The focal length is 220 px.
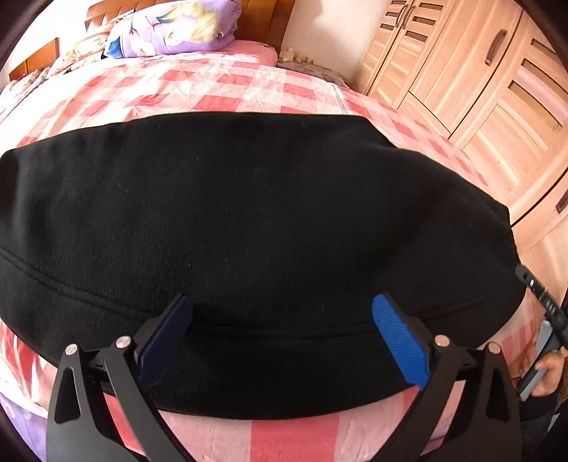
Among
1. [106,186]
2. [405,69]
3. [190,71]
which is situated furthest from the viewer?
[405,69]

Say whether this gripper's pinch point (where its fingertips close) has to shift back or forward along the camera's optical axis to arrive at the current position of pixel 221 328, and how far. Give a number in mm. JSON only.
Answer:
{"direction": "back", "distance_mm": 24}

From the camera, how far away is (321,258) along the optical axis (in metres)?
0.137

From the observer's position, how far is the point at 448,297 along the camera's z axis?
14.9 centimetres

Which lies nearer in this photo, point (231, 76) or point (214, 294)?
point (214, 294)

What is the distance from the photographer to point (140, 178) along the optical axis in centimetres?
13.9

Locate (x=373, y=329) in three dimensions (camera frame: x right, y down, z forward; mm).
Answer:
(57, 60, 123)

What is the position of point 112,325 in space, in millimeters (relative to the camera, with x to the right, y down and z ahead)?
(-95, 50, 87)

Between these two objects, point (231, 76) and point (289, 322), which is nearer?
point (289, 322)

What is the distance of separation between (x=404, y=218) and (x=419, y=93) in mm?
980

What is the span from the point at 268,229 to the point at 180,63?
0.429m

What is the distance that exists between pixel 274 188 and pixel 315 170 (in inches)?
1.64

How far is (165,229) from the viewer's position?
0.125 m

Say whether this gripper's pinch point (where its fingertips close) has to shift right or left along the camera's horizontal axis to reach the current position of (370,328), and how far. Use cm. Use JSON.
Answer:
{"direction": "right", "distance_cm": 5.5}

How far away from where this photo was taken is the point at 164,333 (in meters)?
0.076

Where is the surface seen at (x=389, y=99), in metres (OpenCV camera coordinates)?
(0.588, -0.752, 0.948)

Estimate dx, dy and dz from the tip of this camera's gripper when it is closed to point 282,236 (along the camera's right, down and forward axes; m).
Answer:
(0.000, -0.034, 0.006)

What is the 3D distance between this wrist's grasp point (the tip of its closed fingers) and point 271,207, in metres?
0.058

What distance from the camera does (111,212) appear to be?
0.121 m

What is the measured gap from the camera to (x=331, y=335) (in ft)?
0.384

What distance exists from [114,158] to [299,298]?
0.190 m

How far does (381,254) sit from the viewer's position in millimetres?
153

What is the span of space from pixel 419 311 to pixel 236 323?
13.2cm

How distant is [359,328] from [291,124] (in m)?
0.191

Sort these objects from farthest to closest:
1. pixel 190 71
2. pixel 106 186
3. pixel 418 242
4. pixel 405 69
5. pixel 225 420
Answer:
pixel 405 69 > pixel 190 71 > pixel 418 242 > pixel 106 186 > pixel 225 420

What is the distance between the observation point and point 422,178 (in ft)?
0.664

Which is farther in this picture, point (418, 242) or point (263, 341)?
point (418, 242)
